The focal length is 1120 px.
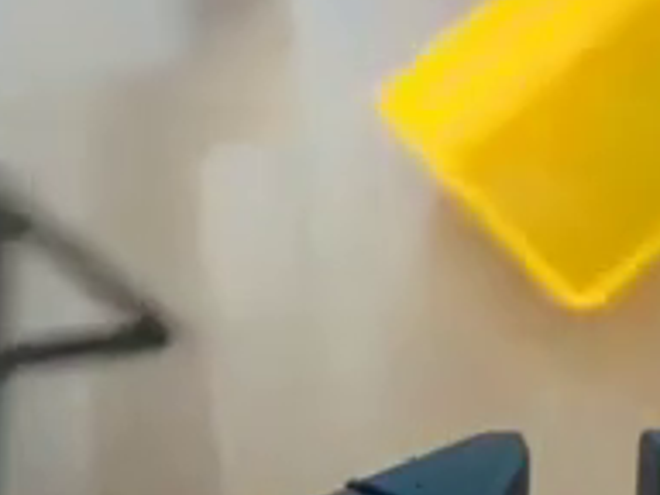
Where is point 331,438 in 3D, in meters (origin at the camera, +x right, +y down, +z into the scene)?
(0.002, 0.074, 0.434)

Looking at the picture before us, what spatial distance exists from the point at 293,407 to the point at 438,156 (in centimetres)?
11.7

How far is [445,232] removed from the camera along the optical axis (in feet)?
1.507

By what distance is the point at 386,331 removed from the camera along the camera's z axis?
448 millimetres

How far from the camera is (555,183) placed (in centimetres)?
44.8

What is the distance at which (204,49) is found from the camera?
1.737 feet

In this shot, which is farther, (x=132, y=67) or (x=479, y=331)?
(x=132, y=67)

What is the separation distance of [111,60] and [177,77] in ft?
0.116

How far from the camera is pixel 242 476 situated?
43.6 cm

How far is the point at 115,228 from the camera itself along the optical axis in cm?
50.0

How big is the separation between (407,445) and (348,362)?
0.139ft

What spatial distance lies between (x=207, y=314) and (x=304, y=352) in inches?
1.82

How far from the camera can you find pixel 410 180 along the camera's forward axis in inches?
18.65

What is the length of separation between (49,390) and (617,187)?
0.246 metres

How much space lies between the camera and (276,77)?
0.513m

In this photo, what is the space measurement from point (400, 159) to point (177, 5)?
0.142 m

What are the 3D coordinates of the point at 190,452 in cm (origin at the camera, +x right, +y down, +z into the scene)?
(-5.3, 8.1, 44.6)

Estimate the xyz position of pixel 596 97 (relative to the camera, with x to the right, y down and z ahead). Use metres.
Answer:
(0.112, -0.063, 0.459)

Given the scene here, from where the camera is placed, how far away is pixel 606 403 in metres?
0.412
